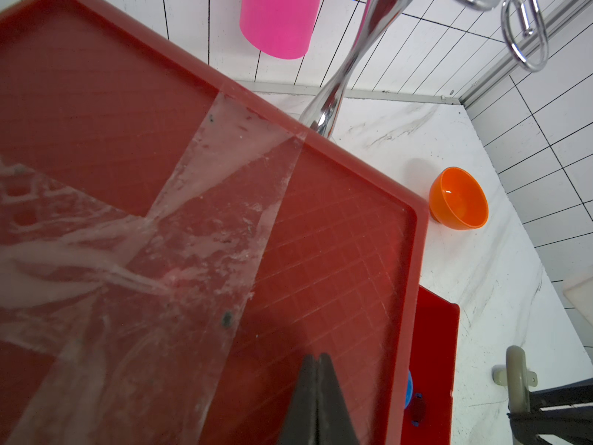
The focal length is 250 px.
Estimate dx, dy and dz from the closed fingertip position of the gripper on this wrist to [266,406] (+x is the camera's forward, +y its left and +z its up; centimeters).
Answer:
(-0.6, 0.8, -1.1)

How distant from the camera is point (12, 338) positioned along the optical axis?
72 millimetres

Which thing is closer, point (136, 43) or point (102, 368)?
point (102, 368)

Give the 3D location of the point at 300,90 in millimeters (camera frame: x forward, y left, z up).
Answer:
(469, -7, 231)

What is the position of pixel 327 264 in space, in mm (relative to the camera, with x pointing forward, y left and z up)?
(115, -14, -18)

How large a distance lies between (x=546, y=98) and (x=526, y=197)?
0.205m

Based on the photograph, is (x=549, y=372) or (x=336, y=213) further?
(x=549, y=372)

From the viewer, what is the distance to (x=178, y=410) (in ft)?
0.258

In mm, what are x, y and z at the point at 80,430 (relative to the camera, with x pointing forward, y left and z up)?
(70, 63, -57)

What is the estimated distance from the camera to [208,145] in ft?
0.369

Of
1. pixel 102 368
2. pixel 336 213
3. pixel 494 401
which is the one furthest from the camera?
pixel 494 401

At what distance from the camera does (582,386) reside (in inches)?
7.17

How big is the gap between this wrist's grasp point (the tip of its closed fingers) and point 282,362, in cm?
0.3

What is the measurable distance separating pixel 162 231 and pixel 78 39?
9.5cm

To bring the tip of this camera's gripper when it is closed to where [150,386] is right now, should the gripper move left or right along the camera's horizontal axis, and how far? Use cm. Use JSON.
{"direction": "left", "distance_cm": 4.4}

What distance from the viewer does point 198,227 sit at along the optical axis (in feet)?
0.325

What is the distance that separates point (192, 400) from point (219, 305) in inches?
1.13

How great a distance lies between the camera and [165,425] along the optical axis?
7.6 cm

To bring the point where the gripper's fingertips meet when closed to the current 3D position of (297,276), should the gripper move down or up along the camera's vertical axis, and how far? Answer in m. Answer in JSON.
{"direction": "up", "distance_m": 0.029}

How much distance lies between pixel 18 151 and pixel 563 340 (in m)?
0.795

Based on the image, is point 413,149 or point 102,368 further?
point 413,149

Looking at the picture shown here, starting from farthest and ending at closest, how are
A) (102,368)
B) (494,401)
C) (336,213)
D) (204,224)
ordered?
(494,401), (336,213), (204,224), (102,368)

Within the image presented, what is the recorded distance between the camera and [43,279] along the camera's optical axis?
0.078 m

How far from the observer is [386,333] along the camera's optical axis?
11.4 cm

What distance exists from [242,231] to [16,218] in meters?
0.076

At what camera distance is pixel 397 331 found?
0.380 ft

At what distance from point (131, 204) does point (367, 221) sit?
0.107m
